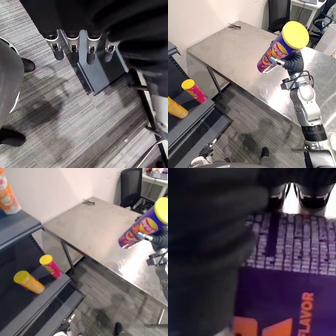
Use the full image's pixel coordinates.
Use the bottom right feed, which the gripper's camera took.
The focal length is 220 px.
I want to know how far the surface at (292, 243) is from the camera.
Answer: 8.0 cm
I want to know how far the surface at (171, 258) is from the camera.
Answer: 4.9 cm
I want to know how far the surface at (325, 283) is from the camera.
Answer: 7.2 cm
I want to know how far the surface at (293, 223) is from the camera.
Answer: 8.8 cm
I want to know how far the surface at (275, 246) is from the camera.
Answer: 7.9 cm
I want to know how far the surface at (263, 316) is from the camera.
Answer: 7.5 cm
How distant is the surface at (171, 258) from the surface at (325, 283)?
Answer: 4.9 cm
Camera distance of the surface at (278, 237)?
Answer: 8.2 cm
